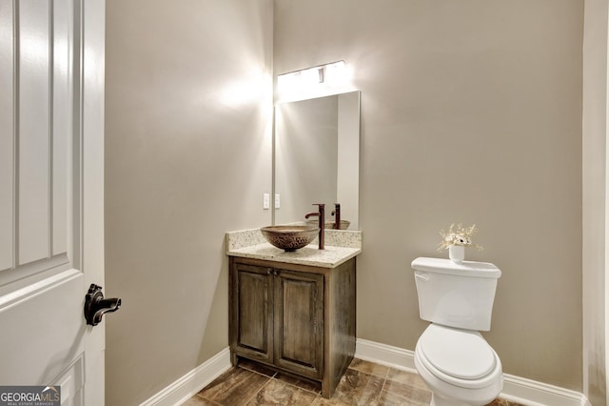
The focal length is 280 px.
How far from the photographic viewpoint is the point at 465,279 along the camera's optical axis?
164cm

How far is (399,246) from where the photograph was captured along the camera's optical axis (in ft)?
6.72

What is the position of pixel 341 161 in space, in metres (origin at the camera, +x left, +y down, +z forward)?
(-0.29, -0.33, 2.24)

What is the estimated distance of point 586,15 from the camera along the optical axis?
5.15 feet

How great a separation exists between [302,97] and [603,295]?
2.29m

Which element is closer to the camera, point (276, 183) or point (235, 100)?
point (235, 100)

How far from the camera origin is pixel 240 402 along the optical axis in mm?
1680

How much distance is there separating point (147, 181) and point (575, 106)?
96.7 inches

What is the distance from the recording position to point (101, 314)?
668mm

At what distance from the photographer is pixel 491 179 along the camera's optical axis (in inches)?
70.6

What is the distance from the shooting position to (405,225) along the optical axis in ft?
6.66

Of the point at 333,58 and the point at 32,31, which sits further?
the point at 333,58

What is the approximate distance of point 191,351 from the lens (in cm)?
176

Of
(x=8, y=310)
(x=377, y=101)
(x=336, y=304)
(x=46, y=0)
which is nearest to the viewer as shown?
(x=8, y=310)

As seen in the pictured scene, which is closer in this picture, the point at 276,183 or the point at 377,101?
the point at 377,101

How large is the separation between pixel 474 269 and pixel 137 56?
219cm

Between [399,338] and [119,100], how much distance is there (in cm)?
230

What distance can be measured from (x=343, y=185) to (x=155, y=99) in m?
1.39

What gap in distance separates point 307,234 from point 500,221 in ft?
4.05

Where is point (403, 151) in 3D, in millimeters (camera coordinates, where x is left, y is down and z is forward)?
(-725, -378, 2037)

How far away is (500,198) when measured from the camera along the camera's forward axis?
1772mm

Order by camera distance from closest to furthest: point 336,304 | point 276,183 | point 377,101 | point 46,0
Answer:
1. point 46,0
2. point 336,304
3. point 377,101
4. point 276,183

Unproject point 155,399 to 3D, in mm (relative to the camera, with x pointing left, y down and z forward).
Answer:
(815, 1075, 1528)
